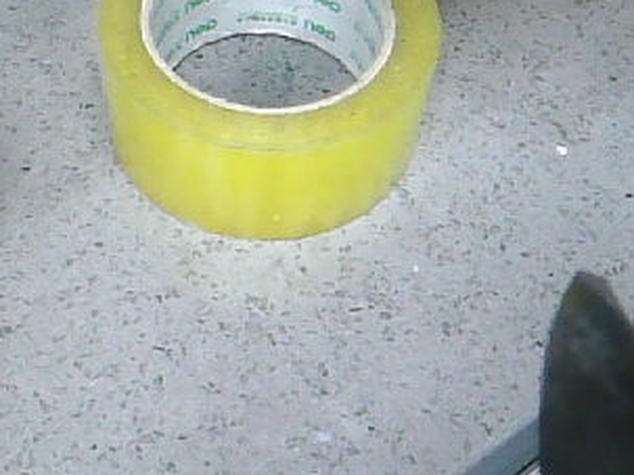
### The point at column 229, row 220 is how far from the camera? Round it. Write numbers in words.
Thirty-three centimetres.

### For this image, is the point at column 446, row 396 less than 50 centimetres away from the camera? Yes or no?
Yes.

### Please report the distance between the lens and the point at column 553, row 342. Round it. Write numbers in words.
Eleven centimetres.

### Estimate how far from the lens the point at column 1, row 143 is. Round it. Write numbers in words.
Thirty-five centimetres.

### So how far away from us is the point at column 317, row 15 in this picture? Round it. Write numbers in words.
Thirty-seven centimetres.

